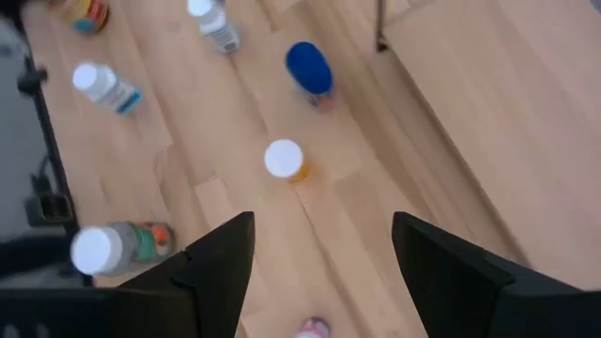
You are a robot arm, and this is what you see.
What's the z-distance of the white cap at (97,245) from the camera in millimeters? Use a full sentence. From the viewpoint of this photo, the white cap at (97,245) is 324 mm away.
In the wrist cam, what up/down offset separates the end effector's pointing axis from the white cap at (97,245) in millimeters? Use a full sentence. In the gripper's frame, the white cap at (97,245) sits relative to its pointing line, up or down, at 133 mm down.
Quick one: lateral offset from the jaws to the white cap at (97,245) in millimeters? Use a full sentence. The left/right displacement of the white cap at (97,245) relative to the tool tip is 227 mm to the left.
